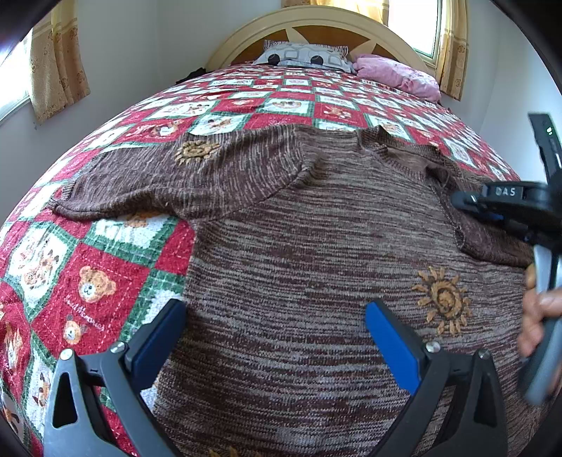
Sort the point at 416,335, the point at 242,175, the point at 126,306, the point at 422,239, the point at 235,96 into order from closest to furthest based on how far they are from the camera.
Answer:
the point at 416,335 < the point at 126,306 < the point at 422,239 < the point at 242,175 < the point at 235,96

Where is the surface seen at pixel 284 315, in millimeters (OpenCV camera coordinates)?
(5, 39, 106)

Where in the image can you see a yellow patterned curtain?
(58, 63)

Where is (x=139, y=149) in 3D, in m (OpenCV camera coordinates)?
(-0.187, -0.125, 0.237)

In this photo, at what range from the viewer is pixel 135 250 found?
0.435 ft

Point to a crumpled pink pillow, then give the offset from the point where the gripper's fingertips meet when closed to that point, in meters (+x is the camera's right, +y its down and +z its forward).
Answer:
(397, 75), offset (0.723, -0.996, 0.696)

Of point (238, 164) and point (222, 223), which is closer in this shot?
point (222, 223)

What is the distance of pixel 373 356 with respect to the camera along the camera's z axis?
0.292 feet

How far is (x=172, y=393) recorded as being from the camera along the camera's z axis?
0.08 metres

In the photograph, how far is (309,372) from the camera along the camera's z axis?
8.7 centimetres

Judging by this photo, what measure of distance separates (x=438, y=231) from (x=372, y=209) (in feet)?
0.21

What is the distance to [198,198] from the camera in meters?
0.15

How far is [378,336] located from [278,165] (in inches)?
6.35

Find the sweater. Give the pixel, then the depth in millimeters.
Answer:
(299, 274), 122 millimeters

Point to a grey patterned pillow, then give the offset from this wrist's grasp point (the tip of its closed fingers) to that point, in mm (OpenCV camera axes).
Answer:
[305, 58], offset (195, -1141, 828)

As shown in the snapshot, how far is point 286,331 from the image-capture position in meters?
0.10

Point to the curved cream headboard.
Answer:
(316, 21)

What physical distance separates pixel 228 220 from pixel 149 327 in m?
0.09

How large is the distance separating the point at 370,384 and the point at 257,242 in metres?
0.11

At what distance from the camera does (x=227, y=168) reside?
19.1 centimetres

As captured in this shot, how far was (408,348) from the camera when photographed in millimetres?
62

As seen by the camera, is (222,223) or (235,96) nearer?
(222,223)
